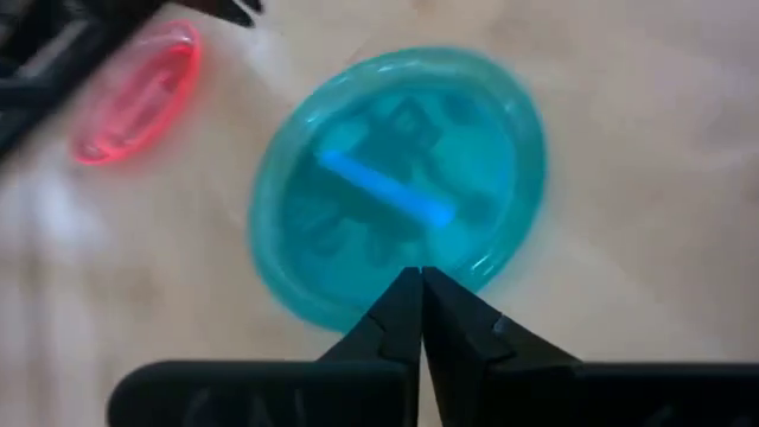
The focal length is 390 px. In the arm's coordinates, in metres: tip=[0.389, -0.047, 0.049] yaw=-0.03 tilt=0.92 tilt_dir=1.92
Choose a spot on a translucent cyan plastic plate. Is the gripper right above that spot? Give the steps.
Translucent cyan plastic plate: pixel (399, 179)
Where the gripper would land: (469, 322)
Error right in the image ≈ -0.027 m
Error up in the image ≈ 0.073 m
Image right, in the arm's axes = (cos(yaw), sin(yaw)) = (cos(-0.03), sin(-0.03)) = (1.000, -0.030)
Image up, in the arm's axes = (-sin(yaw), cos(yaw)) = (0.030, 1.000)
Move = error right × image right + error up × image up = -0.027 × (1.000, -0.030) + 0.073 × (0.030, 1.000) = (-0.025, 0.074) m
Goal = tip + move = (0.389, -0.047) + (-0.025, 0.074) = (0.364, 0.027) m
Length of the move = √((-0.025)² + 0.074²) = 0.078 m
Lined up (within 0.02 m)? 0.078 ≥ 0.02, so no
